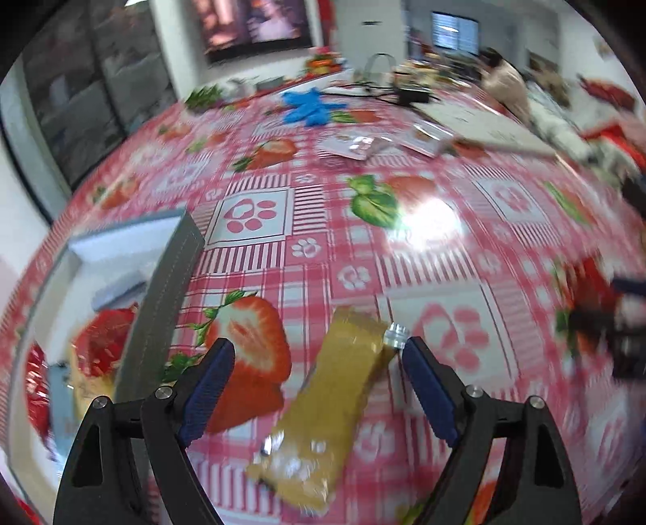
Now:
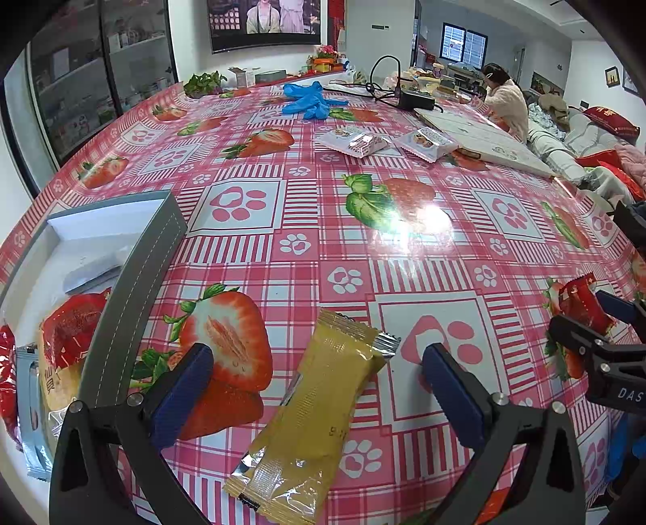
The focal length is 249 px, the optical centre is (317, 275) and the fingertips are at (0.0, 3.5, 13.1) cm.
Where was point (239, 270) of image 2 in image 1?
[256, 277]
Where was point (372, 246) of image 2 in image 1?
[378, 244]
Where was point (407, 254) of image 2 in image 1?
[411, 248]
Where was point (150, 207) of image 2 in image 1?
[168, 225]
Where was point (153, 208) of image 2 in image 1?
[171, 226]
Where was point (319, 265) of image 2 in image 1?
[329, 266]
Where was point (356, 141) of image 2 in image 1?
[357, 143]
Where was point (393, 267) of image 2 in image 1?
[399, 262]
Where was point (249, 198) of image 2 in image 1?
[260, 209]
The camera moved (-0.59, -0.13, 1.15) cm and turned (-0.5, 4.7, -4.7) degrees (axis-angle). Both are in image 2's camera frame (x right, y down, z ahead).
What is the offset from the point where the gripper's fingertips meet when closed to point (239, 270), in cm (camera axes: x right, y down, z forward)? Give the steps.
Same point in image 1: (256, 277)
Lens distortion: small
Corrected for the turn = (256, 277) rotated by (0.5, -4.7, 4.7) degrees = (234, 269)
Shift in x = 234 - 239 = -5 px, too small to triangulate
Estimated depth: about 14.4 cm
Right of the camera: about -4.7 cm
Down from the camera: about -0.3 cm
From the fingertips = (right, down, depth) - fingertips = (-4.7, -0.3, 14.4) - (0.0, 3.5, 13.1) = (-4.7, -3.8, 1.3) cm
Is that point where the fingertips would close? no
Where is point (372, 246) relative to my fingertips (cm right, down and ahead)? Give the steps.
Same point in image 1: (378, 244)
Lens distortion: too large to triangulate
Estimated depth: about 15.5 cm
Right of the camera = (x - centre x) * depth / focal length = (372 - 317) * 15.5 / 249 = 3.4 cm
Down from the camera = (y - centre y) * depth / focal length = (246 - 275) * 15.5 / 249 = -1.8 cm
From the fingertips = (right, down, depth) - fingertips = (3.4, -1.8, 15.5) - (0.0, 3.5, 13.1) = (3.4, -5.3, 2.4) cm
Is that point where the fingertips would close? no
